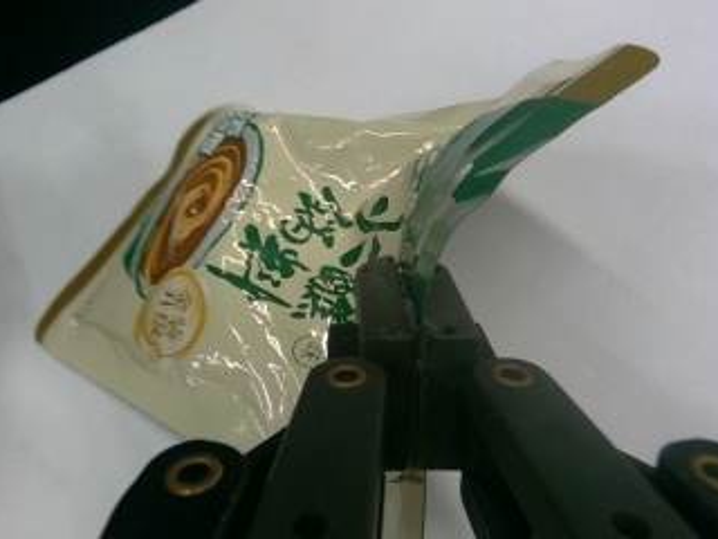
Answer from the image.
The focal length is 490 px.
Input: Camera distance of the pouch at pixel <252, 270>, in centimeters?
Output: I'd say 15.3 centimeters.
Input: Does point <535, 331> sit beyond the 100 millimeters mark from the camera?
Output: Yes.
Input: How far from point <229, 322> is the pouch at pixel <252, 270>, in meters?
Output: Roughly 0.019 meters in a straight line.
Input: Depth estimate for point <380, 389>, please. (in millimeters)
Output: Close to 70 millimeters.
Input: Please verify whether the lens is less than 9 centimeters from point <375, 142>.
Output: No.
